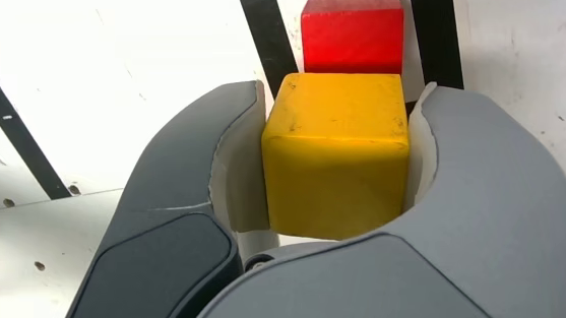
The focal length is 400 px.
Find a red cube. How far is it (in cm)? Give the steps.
Pixel: (353, 30)
Edges: (302, 32), (402, 32)
Size in pixels = 402 - 302 = 100 px
Physical size ≈ 3.9 cm
Depth = focal length * physical size / size in pixels = 400 * 3.9 / 100 = 15.6 cm
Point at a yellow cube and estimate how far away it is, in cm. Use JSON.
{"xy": [334, 193], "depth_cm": 11.3}
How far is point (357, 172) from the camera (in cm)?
10.8
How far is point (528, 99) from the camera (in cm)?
19.7
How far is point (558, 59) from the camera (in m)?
0.186
